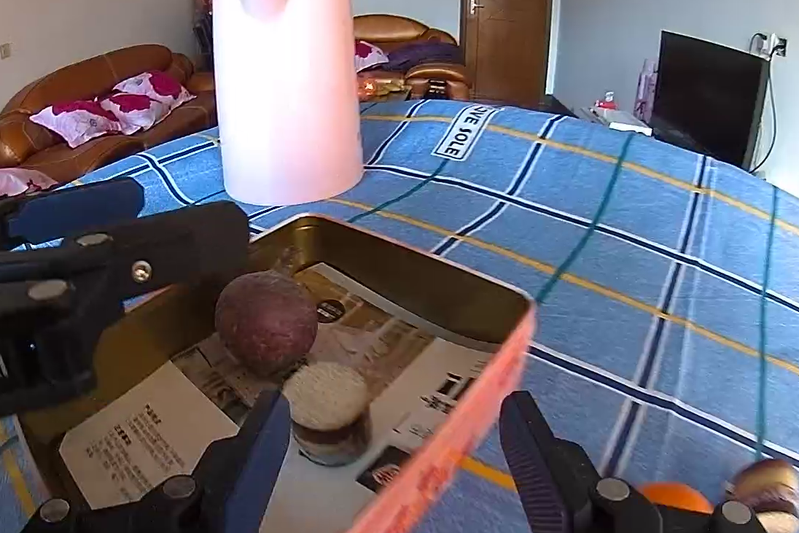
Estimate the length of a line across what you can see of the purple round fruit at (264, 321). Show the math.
Actual size ≈ 4.6 cm
Endpoints: (225, 346), (308, 294)
Apparent size = √((308 - 225)² + (346 - 294)²) = 98 px
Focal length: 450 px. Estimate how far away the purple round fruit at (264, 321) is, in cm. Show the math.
Distance = focal length · actual size / apparent size = 450 · 4.6 / 98 = 21.1 cm
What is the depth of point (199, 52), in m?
3.538
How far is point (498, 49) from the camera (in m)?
3.794
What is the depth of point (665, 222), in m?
0.316
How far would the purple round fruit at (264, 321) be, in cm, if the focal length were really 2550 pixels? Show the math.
Distance = focal length · actual size / apparent size = 2550 · 4.6 / 98 = 119.7 cm
